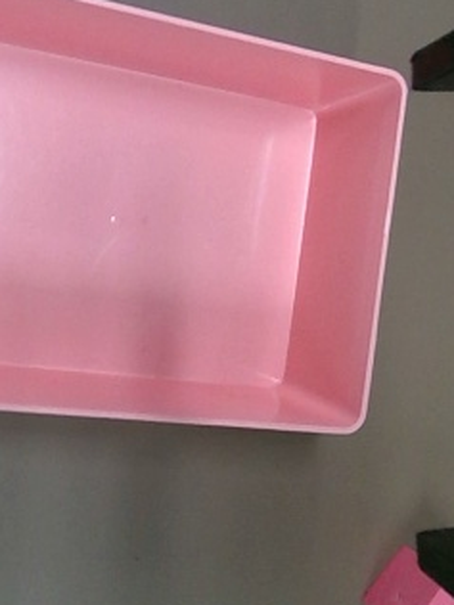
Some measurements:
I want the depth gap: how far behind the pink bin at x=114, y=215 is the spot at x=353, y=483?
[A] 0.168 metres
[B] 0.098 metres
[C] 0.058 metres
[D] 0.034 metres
[B]

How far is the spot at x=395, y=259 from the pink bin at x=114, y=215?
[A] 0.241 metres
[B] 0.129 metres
[A]

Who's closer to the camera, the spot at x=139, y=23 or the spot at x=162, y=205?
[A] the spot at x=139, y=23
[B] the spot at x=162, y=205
[A]

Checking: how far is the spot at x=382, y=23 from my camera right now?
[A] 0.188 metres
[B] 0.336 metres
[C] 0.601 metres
[C]

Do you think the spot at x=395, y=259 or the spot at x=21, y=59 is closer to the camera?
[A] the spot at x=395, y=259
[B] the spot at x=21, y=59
[B]

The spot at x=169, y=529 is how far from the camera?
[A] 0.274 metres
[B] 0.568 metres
[B]

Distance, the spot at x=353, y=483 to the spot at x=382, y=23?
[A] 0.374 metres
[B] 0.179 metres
[A]

